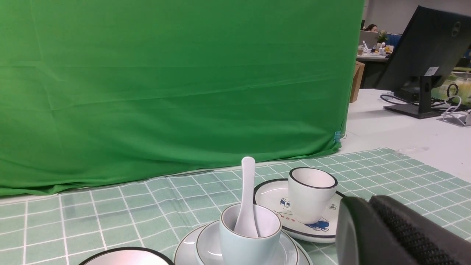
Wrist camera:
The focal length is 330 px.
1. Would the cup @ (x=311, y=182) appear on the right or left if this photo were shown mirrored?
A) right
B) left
B) left
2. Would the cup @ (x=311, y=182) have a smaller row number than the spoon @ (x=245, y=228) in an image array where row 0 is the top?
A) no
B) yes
B) yes
